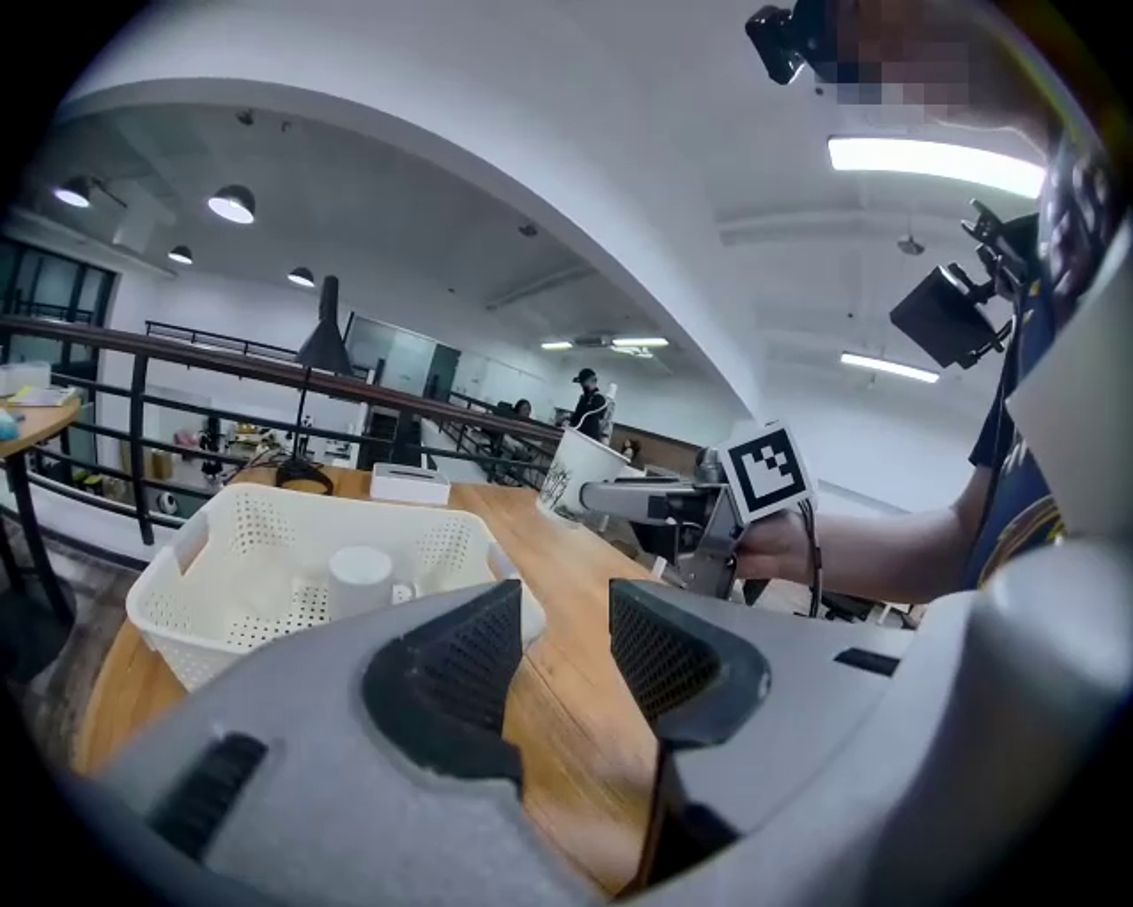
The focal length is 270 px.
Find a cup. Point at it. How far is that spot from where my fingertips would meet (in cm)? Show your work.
Where the fingertips would meet: pixel (584, 573), depth ≈ 11.0 cm
Cup: pixel (585, 461), depth ≈ 24.8 cm
Ahead = object depth - fingertip depth = 24.8 - 11.0 = 13.8 cm
Right of the fingertips ≈ 1.0 cm
Down from the fingertips ≈ -4.4 cm
Straight-line distance = sqrt(ahead^2 + right^2 + down^2) = sqrt(13.8^2 + 1.0^2 + (-4.4)^2) = 14.5 cm
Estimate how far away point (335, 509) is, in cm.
28.6
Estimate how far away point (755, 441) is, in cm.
18.4
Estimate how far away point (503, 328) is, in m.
6.011
